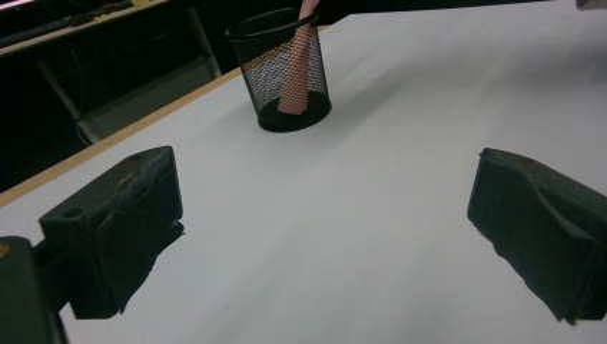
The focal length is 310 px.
pixel of the cup	(265, 65)
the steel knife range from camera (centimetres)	not in view
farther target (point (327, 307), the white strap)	white strap not visible
